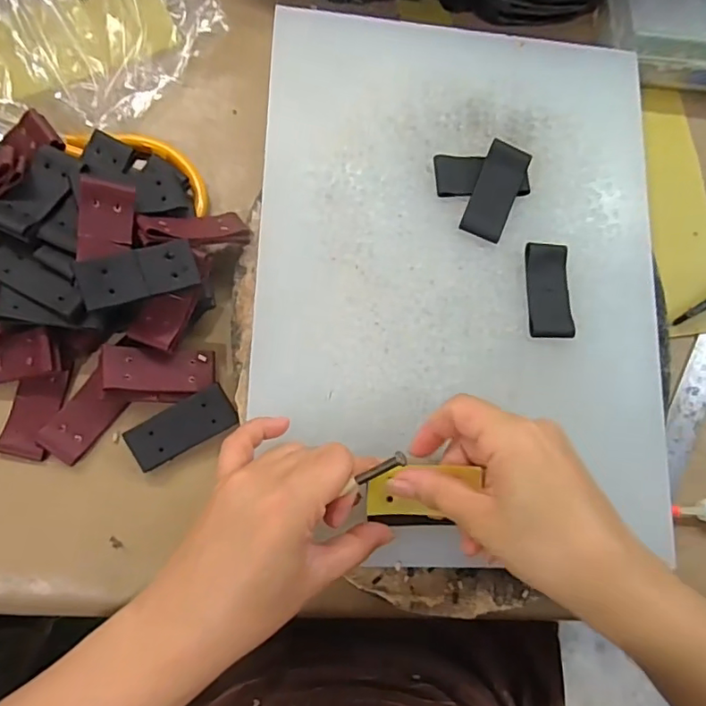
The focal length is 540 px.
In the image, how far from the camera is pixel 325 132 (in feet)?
1.158

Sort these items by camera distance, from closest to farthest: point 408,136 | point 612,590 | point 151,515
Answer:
point 612,590, point 151,515, point 408,136

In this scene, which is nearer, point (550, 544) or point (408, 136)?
point (550, 544)

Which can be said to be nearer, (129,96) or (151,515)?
(151,515)

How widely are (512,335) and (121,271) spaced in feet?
0.747

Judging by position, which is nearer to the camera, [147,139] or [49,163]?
[49,163]

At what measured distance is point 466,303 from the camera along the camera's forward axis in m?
0.334

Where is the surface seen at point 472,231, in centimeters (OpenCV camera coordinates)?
(7.5, -7.4, 34.4)

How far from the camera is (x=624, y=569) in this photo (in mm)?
227

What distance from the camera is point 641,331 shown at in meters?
0.337

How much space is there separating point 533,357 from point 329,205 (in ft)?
0.510

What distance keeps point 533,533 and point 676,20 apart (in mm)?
368

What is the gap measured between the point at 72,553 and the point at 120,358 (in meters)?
0.116

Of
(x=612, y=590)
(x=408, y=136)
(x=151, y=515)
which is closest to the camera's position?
(x=612, y=590)

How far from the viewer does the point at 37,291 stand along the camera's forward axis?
12.43 inches

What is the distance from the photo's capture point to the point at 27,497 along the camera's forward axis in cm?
31.3

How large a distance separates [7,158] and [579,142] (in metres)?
0.348

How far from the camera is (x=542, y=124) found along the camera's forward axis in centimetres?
36.9

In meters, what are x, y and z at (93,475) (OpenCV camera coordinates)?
(-0.154, 0.074, 0.320)

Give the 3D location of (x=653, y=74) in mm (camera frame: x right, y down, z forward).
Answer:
(221, -202, 412)

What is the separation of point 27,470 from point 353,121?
29.0 cm

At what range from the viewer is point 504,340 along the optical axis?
0.330m

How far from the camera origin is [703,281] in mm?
390
